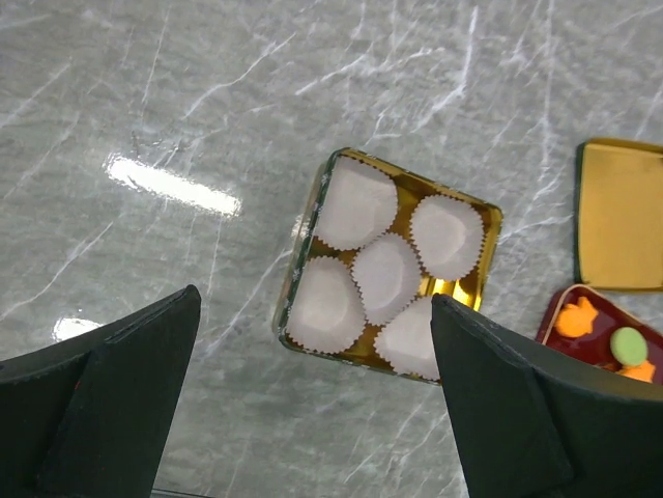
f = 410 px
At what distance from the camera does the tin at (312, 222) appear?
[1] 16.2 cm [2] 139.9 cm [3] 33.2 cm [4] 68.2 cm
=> [3]
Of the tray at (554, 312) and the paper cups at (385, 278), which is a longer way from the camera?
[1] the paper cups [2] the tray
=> [2]
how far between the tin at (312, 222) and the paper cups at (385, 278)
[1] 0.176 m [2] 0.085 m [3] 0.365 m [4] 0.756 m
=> [2]
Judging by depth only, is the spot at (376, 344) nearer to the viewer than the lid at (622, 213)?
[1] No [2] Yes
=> [2]
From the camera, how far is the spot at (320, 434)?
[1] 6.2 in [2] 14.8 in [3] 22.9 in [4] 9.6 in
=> [2]
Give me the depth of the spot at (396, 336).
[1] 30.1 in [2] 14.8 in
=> [2]
